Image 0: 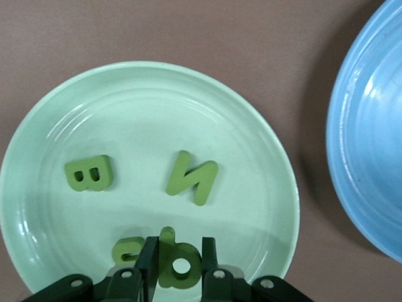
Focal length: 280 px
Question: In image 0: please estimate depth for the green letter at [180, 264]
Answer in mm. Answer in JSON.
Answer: {"result_mm": 154}

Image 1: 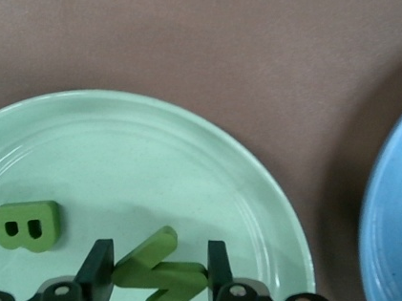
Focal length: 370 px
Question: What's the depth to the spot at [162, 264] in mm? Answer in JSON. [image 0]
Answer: {"result_mm": 148}

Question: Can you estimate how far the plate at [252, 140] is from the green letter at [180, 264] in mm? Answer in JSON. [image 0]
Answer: {"result_mm": 88}

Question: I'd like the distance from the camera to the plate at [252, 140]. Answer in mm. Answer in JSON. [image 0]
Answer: {"result_mm": 183}

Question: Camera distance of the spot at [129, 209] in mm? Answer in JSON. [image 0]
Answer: {"result_mm": 204}

